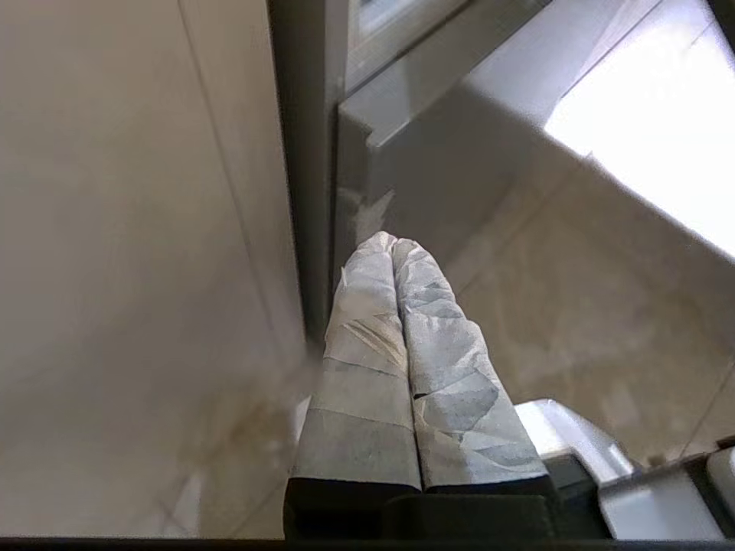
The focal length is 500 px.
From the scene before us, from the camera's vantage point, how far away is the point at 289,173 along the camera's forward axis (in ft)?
1.964

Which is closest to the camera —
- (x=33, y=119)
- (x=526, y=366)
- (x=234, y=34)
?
(x=33, y=119)

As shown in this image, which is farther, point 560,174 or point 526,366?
point 560,174

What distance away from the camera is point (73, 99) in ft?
0.943

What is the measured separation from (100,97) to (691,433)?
1.363 m

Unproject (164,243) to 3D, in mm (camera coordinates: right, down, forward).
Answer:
(-186, -30, 450)

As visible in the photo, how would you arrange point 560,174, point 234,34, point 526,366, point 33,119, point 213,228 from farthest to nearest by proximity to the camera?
point 560,174 > point 526,366 > point 213,228 > point 234,34 > point 33,119

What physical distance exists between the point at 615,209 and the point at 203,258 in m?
1.291

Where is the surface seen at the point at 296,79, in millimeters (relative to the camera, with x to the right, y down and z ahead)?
(-66, -183, 464)

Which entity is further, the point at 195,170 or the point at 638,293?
the point at 638,293

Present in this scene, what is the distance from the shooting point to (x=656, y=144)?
156.9cm

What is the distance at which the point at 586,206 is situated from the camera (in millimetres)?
1446

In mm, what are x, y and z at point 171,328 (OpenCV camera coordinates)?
(-224, 60, 561)

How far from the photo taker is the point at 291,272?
737mm

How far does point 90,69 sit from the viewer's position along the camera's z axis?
284 millimetres

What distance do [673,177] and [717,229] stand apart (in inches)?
7.72

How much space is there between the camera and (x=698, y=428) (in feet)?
3.899

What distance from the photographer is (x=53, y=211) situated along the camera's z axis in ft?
1.079

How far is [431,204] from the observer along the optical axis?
0.740 meters

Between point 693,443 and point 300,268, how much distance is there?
3.338 ft

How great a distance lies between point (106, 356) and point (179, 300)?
92 millimetres

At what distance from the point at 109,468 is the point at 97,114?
0.557 meters

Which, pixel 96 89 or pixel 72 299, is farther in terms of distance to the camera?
pixel 72 299
